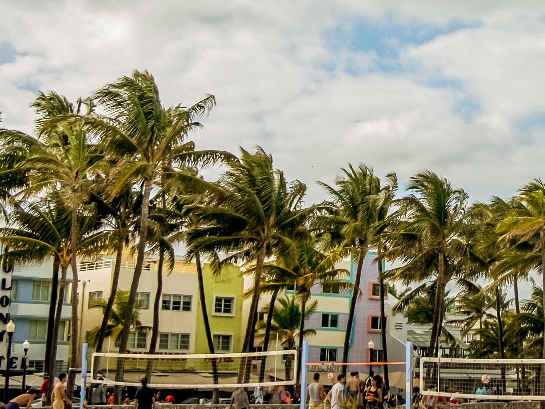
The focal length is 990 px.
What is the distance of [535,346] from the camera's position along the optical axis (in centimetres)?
6209

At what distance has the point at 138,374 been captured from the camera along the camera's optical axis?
5560cm

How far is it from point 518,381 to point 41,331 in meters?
28.8

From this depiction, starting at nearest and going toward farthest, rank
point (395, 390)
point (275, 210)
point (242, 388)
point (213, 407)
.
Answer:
point (242, 388)
point (213, 407)
point (275, 210)
point (395, 390)

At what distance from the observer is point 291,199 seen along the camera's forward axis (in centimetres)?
3838

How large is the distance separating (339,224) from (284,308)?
17217 mm

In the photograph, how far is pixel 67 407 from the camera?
28703 millimetres

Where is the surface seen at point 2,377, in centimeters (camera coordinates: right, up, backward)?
(-1309, -846, -5040)

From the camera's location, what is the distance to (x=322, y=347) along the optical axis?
6371 centimetres

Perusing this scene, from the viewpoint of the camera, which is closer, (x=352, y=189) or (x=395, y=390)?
(x=352, y=189)

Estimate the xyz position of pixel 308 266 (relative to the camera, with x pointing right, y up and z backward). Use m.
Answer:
(1.61, -2.74, -44.16)

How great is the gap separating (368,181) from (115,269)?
11.9 meters

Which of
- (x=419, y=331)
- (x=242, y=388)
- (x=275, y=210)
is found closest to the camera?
(x=242, y=388)

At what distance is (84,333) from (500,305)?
24.1 m

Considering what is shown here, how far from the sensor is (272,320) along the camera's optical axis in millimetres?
58761

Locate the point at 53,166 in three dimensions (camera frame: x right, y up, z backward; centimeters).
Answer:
(-692, 122, -3250)

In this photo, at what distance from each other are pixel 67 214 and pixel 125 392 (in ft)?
30.8

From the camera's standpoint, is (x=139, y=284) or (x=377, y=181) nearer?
(x=377, y=181)

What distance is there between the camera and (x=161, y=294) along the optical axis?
2233 inches

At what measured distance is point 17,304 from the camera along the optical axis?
56310 millimetres

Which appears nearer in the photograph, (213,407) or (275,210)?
(213,407)

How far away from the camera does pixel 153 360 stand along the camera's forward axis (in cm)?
4205

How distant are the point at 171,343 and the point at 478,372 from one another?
19313mm
